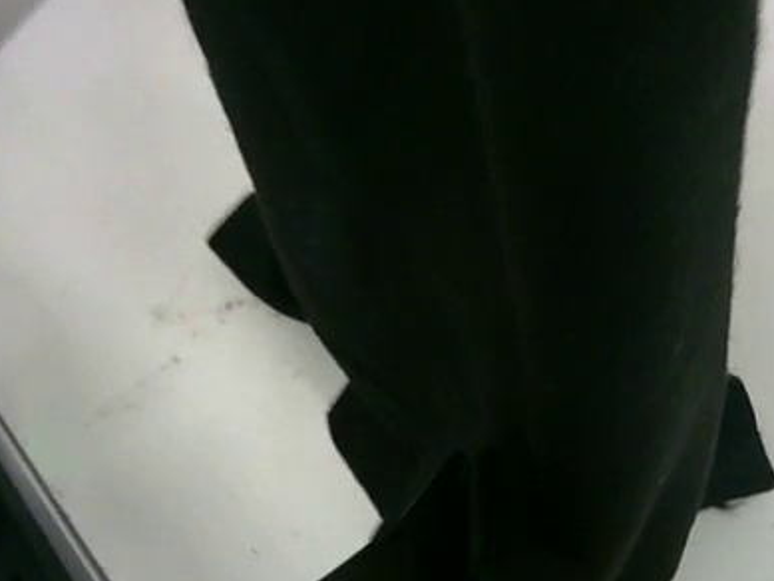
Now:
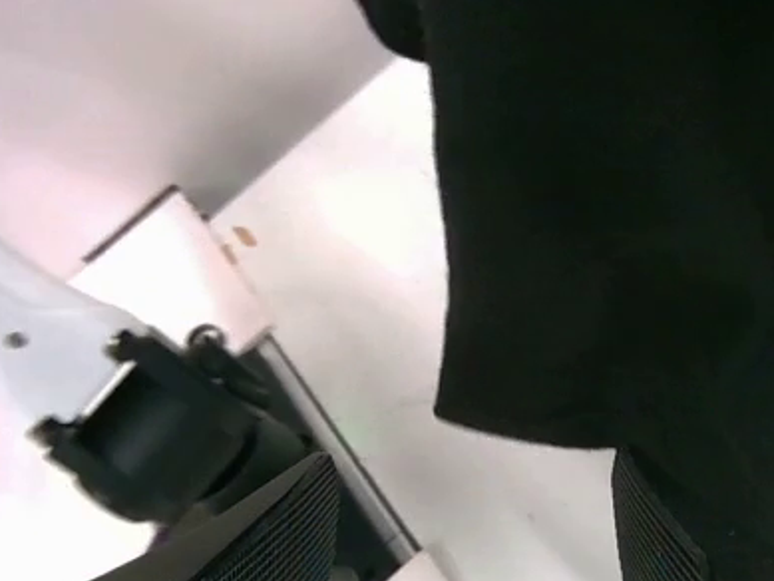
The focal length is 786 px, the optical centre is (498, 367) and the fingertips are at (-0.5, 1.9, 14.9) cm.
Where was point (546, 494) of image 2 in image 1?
[273, 519]
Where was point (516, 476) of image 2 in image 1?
[236, 496]
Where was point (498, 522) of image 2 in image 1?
[215, 562]
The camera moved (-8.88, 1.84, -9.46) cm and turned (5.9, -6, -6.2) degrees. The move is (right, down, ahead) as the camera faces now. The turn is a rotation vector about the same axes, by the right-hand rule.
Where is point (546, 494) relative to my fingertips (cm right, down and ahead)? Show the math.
Same point in image 1: (273, 519)
Lens distortion: small
Without the rotation = (273, 519) rotated by (-5.9, 6, 6.2) degrees = (336, 579)
Parallax in x = 336 - 546 = -210 px
Pixels from centre = 336 - 498 = -162 px
Depth = (focal length * move right - pixels from centre * move ahead) / parallax = (786 * (-8.88) - (-162) * (-9.46)) / (-210) = (-6979.68 - 1532.52) / (-210) = -8512.2 / (-210) = 40.5 cm
Right of the camera = (x - centre x) * depth / focal length = (546 - 498) * 40.5 / 786 = 2.5 cm
Down from the camera = (y - centre y) * depth / focal length = (494 - 367) * 40.5 / 786 = 6.5 cm
From the fingertips = (right, down, depth) - fingertips = (2.5, 6.5, 40.5) - (-0.5, 1.9, 14.9) = (3.0, 4.6, 25.6) cm
Between the fingers? no
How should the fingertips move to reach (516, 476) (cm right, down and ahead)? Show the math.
Same point in image 1: (236, 496)
Lens distortion: small
Without the rotation = (236, 496) rotated by (-5.9, 6, 6.2) degrees = (304, 551)
Parallax in x = 304 - 516 = -212 px
Pixels from centre = 304 - 498 = -194 px
Depth = (focal length * move right - pixels from centre * move ahead) / parallax = (786 * (-8.88) - (-194) * (-9.46)) / (-212) = (-6979.68 - 1835.24) / (-212) = -8814.92 / (-212) = 41.6 cm
Right of the camera = (x - centre x) * depth / focal length = (516 - 498) * 41.6 / 786 = 1.0 cm
Down from the camera = (y - centre y) * depth / focal length = (476 - 367) * 41.6 / 786 = 5.8 cm
From the fingertips = (right, down, depth) - fingertips = (1.0, 5.8, 41.6) - (-0.5, 1.9, 14.9) = (1.5, 3.9, 26.7) cm
Between the fingers? no
